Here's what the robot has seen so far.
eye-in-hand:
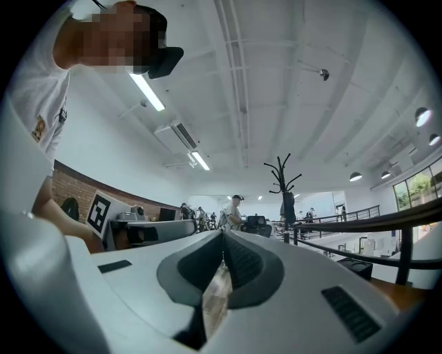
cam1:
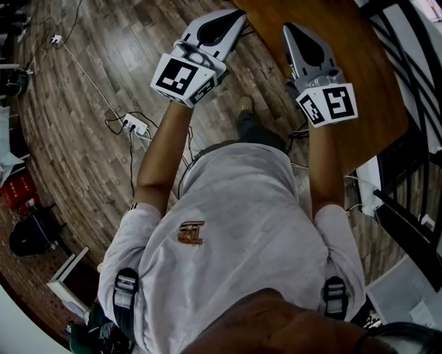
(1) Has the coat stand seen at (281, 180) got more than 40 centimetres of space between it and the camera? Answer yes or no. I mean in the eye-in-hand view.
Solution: yes
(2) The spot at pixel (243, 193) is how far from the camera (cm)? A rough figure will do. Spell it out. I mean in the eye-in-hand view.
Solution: five hundred three centimetres
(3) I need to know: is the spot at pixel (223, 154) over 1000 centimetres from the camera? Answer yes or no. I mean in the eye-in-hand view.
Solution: no
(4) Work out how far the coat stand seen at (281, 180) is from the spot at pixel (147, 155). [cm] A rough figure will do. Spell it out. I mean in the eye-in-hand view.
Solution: four hundred thirteen centimetres
